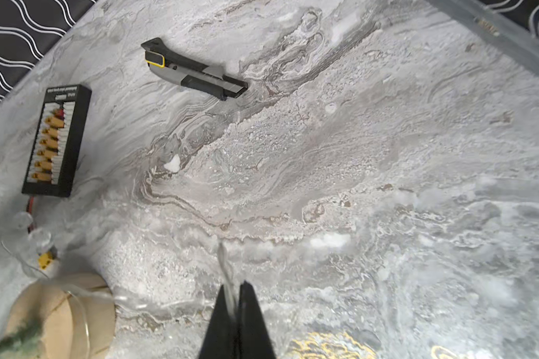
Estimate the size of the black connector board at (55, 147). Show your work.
Physical span ≈ 14.2 cm
Edge pixels: (45, 195), (69, 85)
Apparent span = √((69 − 45)² + (195 − 85)²) = 113 px
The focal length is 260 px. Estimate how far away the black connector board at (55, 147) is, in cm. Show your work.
Distance from the camera = focal length × physical span ÷ apparent span = 260 × 14.2 ÷ 113 = 32.7 cm
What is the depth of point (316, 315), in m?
0.218
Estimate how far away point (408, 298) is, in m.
0.200
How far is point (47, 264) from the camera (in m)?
0.321
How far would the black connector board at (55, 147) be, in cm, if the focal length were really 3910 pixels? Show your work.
Distance from the camera = focal length × physical span ÷ apparent span = 3910 × 14.2 ÷ 113 = 491.3 cm
